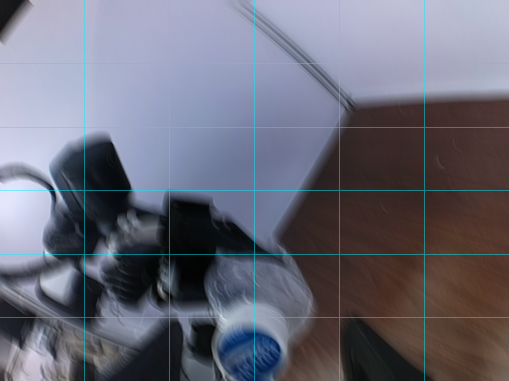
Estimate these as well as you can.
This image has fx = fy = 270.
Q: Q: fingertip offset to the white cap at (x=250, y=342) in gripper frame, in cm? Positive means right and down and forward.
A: [-0.5, +0.8, +0.1]
